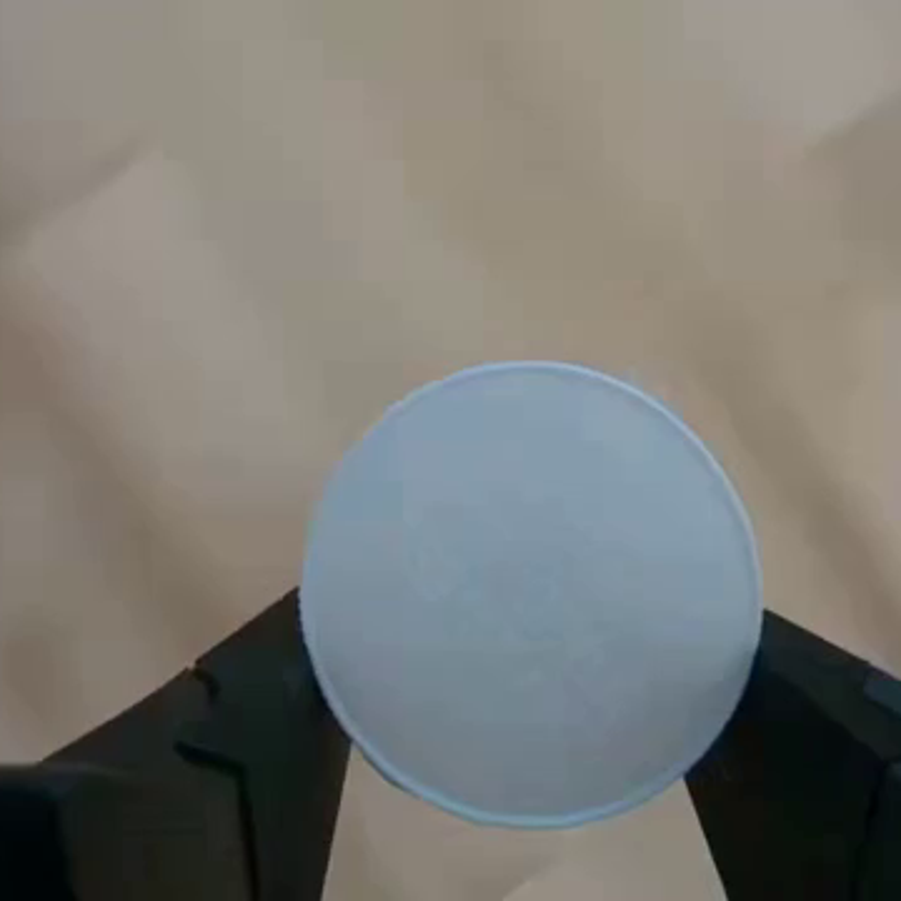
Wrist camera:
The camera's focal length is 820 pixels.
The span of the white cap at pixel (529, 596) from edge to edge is 0.044 meters.
